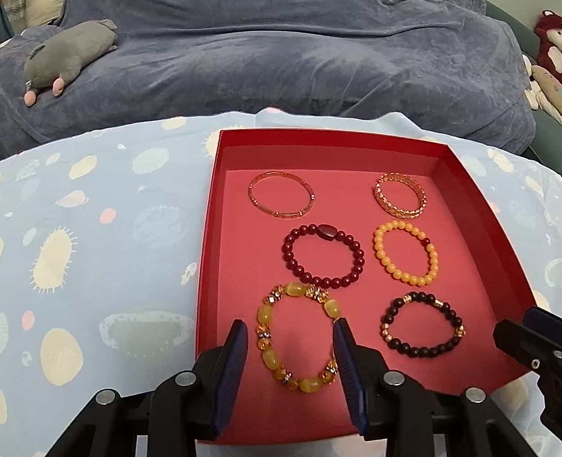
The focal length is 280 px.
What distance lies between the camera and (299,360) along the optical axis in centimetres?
16.4

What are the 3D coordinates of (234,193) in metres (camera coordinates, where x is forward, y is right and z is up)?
(0.255, -0.043, 0.033)

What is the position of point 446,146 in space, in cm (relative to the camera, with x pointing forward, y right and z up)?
(25.9, 18.0, 9.4)

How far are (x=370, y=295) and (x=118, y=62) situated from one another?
970 millimetres

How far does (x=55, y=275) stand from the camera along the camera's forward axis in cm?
18.7

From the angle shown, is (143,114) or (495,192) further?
(143,114)

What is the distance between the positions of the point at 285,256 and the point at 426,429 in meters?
0.17

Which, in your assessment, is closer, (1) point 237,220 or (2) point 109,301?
(2) point 109,301

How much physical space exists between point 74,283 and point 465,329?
1.075ft

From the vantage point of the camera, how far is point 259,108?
71.8cm

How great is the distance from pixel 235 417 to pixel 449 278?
20.2cm

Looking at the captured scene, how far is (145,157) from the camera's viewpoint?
0.29 metres

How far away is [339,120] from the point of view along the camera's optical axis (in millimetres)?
360

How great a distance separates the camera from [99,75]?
628mm

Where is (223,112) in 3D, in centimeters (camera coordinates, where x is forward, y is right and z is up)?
(71.1, -15.9, 32.0)

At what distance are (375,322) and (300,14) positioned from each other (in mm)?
1114

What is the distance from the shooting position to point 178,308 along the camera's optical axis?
18.3 centimetres

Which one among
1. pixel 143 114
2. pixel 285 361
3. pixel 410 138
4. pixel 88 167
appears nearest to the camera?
pixel 285 361

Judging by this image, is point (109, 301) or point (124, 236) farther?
point (124, 236)

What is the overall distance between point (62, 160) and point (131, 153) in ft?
0.40

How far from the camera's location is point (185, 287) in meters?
0.19

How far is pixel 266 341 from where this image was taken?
0.553 ft

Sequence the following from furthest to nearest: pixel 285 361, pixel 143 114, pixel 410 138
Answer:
pixel 143 114, pixel 410 138, pixel 285 361
